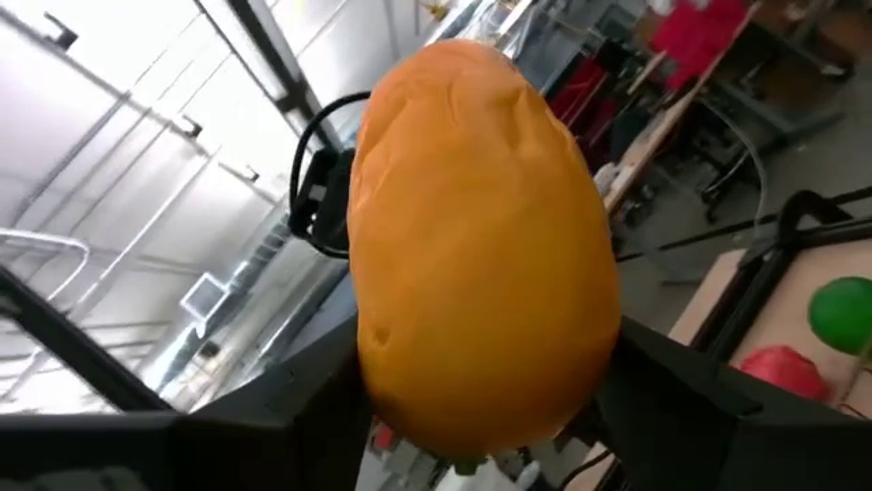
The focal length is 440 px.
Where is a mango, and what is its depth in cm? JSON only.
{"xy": [480, 246], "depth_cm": 7.3}
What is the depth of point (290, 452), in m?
0.056
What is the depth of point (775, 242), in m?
0.635
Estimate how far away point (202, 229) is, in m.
3.552
